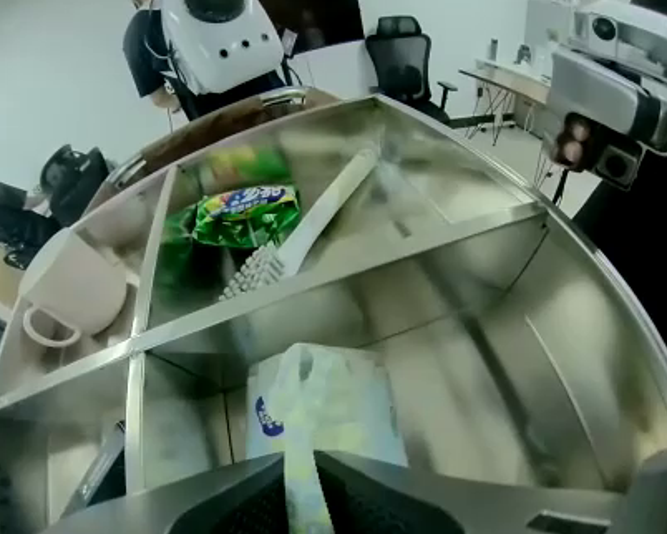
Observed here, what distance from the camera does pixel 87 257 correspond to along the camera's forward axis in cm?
17.9

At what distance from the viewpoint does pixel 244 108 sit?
0.51 meters

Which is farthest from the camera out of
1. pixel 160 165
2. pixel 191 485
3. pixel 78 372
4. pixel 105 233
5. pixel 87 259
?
pixel 160 165

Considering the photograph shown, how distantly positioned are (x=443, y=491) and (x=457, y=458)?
0.10 m

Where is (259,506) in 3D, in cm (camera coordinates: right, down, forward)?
(-2.4, 8.0, 5.8)

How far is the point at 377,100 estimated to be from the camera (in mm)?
268

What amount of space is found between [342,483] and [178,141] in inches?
25.09

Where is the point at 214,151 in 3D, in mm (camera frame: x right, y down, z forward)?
(-122, -127, 248)

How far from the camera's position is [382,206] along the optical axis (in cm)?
26.5

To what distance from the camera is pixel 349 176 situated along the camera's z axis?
0.870 ft

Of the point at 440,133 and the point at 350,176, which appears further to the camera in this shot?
the point at 350,176

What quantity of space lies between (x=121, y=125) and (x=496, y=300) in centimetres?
268.8

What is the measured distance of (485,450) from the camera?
11.9 centimetres

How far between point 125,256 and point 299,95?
458 mm

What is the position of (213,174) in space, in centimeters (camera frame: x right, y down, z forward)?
(-12.9, -10.6, 26.0)

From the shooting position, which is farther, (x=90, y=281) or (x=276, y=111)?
(x=276, y=111)

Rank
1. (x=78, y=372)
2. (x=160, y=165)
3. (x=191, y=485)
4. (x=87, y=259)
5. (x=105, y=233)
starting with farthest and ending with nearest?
(x=160, y=165), (x=105, y=233), (x=87, y=259), (x=78, y=372), (x=191, y=485)

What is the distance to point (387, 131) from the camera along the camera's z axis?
28.2 cm

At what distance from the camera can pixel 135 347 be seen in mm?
100

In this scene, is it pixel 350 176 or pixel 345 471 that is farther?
pixel 350 176

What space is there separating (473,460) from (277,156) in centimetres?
32.7

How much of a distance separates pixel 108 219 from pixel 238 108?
0.40m

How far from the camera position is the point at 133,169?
1.379 ft
